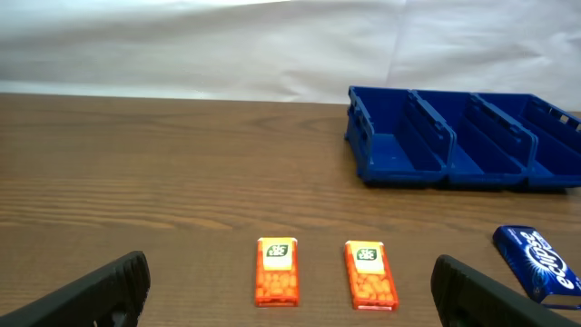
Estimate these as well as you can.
<question>In the camera image, which side of the gripper is the blue tray at (487,140) on: left or right?
Options: left | right</question>
<answer>right</answer>
<question>Assuming the camera doesn't move, which way should the blue pack be pushed sideways so it sits in the horizontal centre of the image?
Options: right | left</question>
<answer>left</answer>
<question>Up or down in the image: which way must the blue pack move to reach the blue tray at (487,140)?
Options: down | up</question>
<answer>up</answer>
